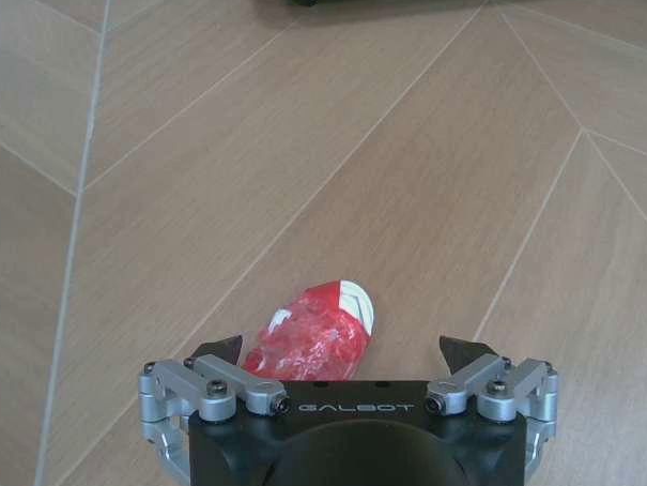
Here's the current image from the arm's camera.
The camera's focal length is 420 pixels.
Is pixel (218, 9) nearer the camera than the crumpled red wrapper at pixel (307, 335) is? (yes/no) no
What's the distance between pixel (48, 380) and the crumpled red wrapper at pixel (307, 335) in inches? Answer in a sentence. The crumpled red wrapper at pixel (307, 335) lies at a distance from pixel (48, 380) of about 5.9 inches.
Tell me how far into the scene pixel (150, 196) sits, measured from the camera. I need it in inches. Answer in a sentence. The range from the camera to pixel (150, 196) is 11.8 inches.
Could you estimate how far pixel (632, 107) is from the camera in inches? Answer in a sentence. From the lens, pixel (632, 107) is about 14.1 inches away.
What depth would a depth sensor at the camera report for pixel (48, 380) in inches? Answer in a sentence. Along the camera's viewing axis, pixel (48, 380) is 9.1 inches out.
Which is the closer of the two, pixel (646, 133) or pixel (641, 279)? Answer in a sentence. Of pixel (646, 133) and pixel (641, 279), the shallower in depth is pixel (641, 279).
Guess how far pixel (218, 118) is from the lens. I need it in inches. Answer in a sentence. The distance between the camera and pixel (218, 118) comes out to 13.5 inches.
